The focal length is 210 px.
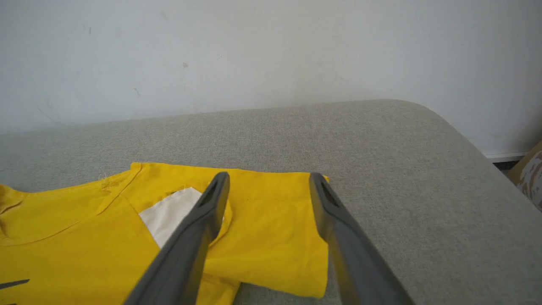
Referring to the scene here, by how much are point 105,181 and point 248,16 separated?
32.9 cm

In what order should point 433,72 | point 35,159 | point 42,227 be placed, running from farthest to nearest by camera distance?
point 433,72, point 35,159, point 42,227

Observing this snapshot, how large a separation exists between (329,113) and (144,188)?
27.6 cm

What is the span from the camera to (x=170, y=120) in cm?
34.4

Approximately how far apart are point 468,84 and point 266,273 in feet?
1.907

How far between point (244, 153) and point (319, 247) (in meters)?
0.136

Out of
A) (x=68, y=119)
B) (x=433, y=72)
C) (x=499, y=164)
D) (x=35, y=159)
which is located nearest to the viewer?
(x=35, y=159)

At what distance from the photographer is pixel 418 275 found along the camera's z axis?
0.151 meters

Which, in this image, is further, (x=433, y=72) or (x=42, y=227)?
(x=433, y=72)

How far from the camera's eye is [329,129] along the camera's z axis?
0.292m

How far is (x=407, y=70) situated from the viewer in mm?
425

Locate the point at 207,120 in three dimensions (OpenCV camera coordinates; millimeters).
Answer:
(-101, -50, 340)

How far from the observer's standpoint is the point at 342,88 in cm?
45.3

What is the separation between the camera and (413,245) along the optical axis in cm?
16.8

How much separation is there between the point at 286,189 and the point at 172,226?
0.109 metres

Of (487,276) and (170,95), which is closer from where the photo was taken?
(487,276)

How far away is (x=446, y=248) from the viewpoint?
6.49 inches

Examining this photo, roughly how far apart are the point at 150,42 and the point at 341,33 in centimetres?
35.2

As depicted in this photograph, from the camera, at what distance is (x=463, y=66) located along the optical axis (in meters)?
0.416

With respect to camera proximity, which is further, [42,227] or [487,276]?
[42,227]

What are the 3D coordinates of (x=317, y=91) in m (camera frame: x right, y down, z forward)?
(0.104, -0.131, 0.457)

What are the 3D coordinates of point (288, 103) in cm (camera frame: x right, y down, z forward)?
(4.1, -10.9, 47.7)

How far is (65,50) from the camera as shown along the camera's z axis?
38.3 centimetres
